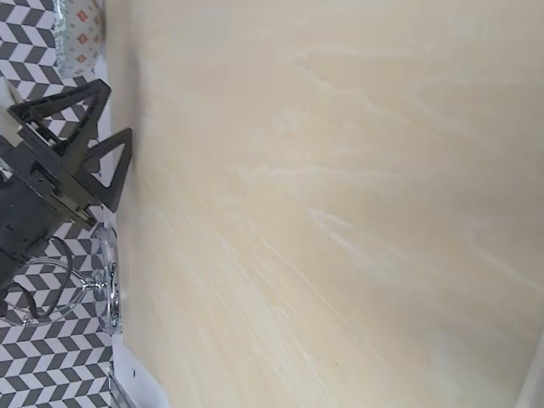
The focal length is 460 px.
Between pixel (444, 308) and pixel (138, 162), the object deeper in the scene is pixel (138, 162).
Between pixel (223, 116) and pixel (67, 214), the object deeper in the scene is pixel (67, 214).
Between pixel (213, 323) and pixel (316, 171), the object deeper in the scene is pixel (213, 323).
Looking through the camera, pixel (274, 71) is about 22.1 cm away.
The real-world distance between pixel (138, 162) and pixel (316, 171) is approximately 27.6 cm.
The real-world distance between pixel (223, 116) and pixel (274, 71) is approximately 5.4 cm.
